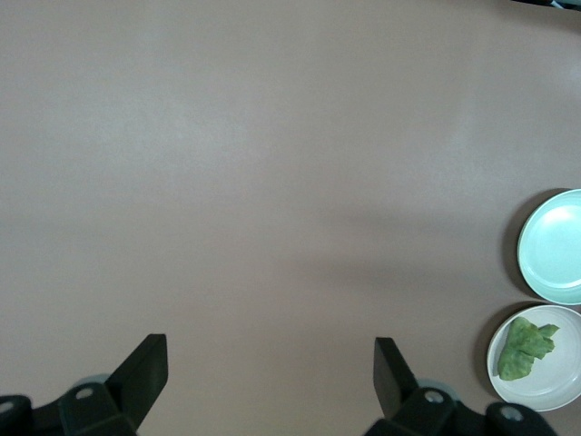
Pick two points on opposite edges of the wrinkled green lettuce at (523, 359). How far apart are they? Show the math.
Physical size ≈ 9.7 cm
Opposite edges: (518, 378), (535, 325)
Apparent size = √((535 - 518)² + (378 - 325)²) = 56 px
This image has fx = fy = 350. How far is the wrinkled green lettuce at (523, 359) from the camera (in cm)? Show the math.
Depth = focal length · physical size / apparent size = 350 · 9.7 / 56 = 60.6 cm
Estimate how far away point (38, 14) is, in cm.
54.1
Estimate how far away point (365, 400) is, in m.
0.640
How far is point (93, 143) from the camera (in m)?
0.568
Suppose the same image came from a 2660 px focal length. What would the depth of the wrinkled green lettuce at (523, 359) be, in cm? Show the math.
Depth = focal length · physical size / apparent size = 2660 · 9.7 / 56 = 460.7 cm
